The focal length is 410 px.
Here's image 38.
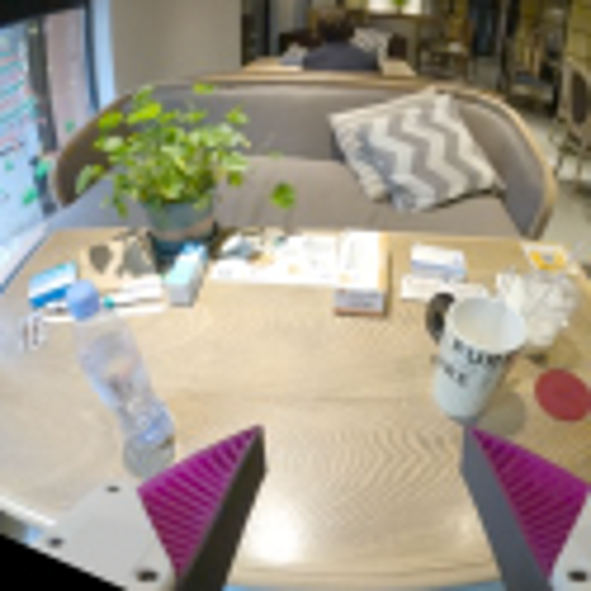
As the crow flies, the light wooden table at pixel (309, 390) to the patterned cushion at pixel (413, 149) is 1058 millimeters.
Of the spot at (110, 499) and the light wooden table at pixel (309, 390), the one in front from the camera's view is the spot at (110, 499).
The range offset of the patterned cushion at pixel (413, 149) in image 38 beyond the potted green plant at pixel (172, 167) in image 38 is 644 millimeters.
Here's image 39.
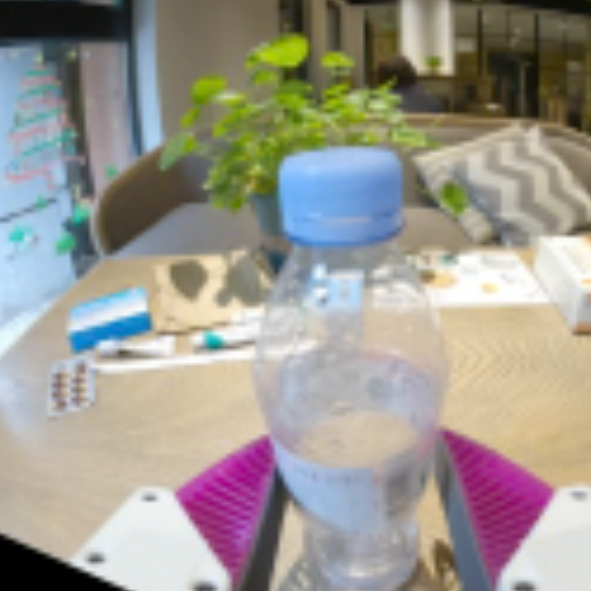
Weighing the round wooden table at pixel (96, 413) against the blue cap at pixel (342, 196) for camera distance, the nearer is the blue cap.
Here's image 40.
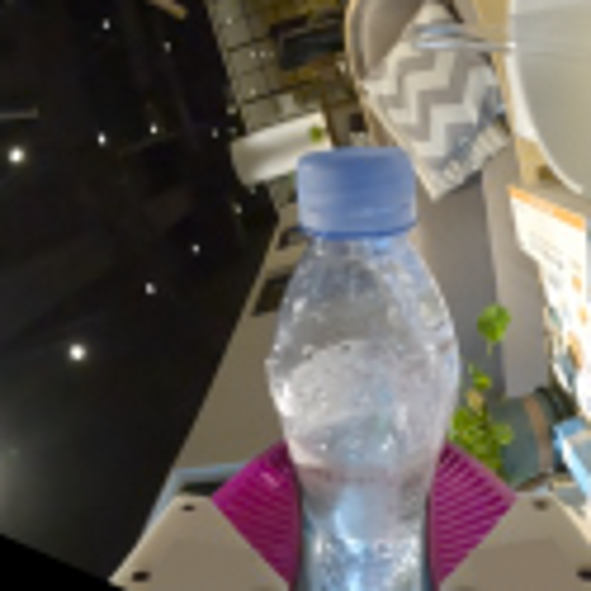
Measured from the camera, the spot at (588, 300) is 267 millimeters away.
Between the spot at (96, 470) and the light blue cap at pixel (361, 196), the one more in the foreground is the light blue cap at pixel (361, 196).
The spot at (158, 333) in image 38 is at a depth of 598 millimeters.
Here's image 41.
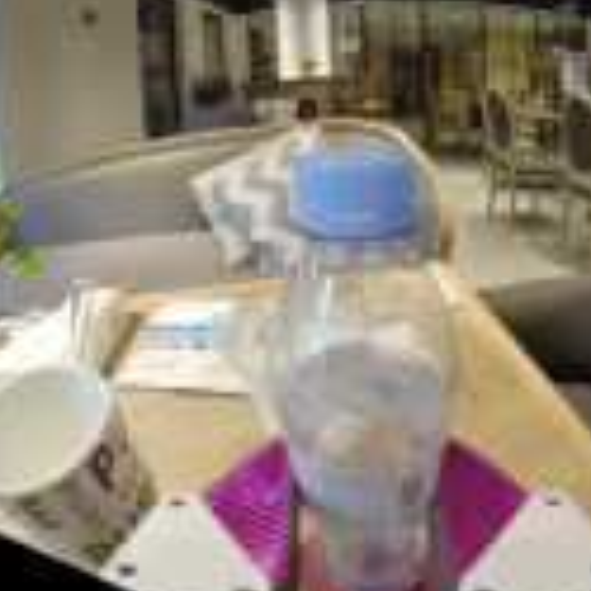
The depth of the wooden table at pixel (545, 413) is 276 millimeters.
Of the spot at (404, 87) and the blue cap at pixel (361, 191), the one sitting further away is the spot at (404, 87).
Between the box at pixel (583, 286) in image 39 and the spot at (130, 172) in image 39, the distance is 1377 millimeters.
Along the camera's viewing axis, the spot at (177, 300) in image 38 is 639 millimeters out.
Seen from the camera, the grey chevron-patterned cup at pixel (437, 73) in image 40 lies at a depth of 947 millimeters.
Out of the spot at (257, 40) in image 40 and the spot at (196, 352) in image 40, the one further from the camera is the spot at (257, 40) in image 40.
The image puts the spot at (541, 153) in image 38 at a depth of 1136 millimeters.
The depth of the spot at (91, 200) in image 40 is 3246 millimeters.
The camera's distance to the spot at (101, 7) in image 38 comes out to 1418 millimeters.
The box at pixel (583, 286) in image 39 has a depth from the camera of 340 millimeters.
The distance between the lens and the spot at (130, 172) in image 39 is 1319 millimeters.
